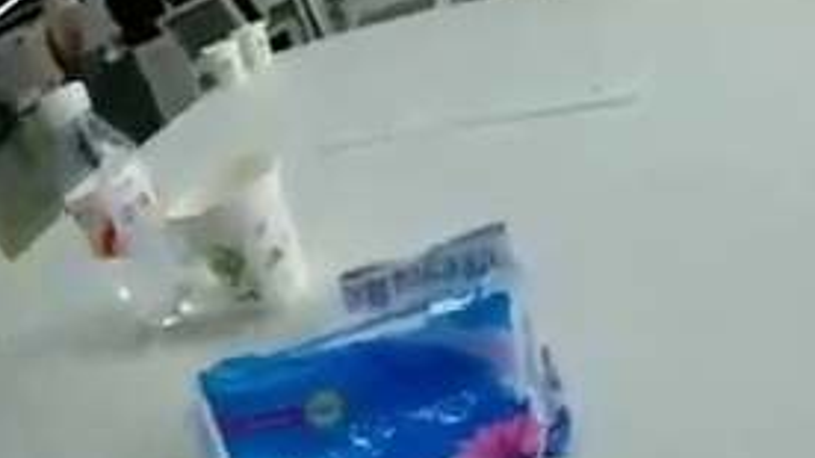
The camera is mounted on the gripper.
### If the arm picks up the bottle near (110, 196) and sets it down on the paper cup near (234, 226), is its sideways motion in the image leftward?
No.

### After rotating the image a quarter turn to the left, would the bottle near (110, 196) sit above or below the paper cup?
Below.

